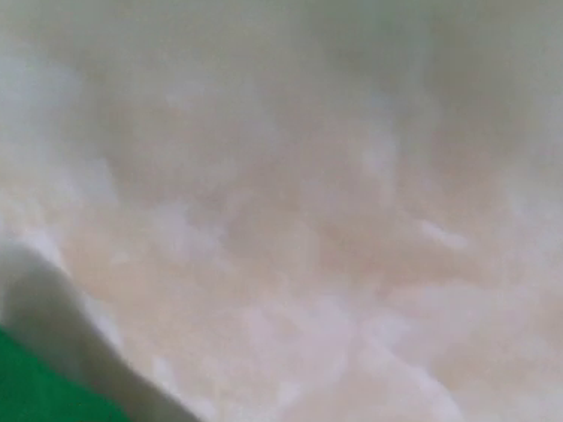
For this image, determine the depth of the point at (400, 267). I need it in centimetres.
Maybe 14.9cm.
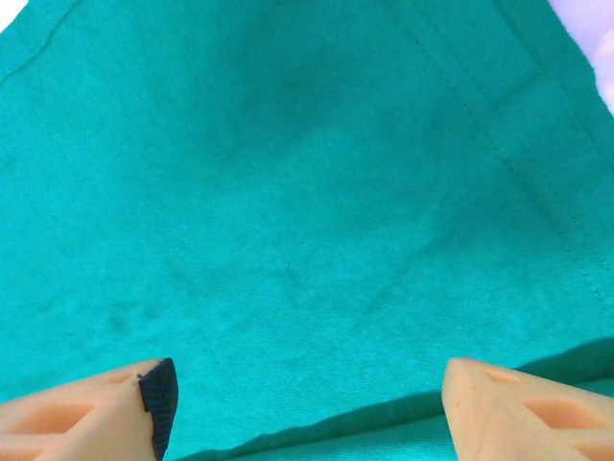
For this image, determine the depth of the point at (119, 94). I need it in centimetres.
Maybe 15.0cm.
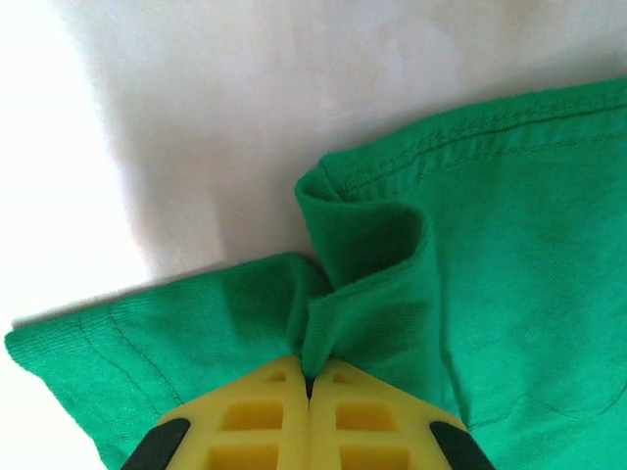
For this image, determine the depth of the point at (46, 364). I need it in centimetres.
Maybe 8.7cm.
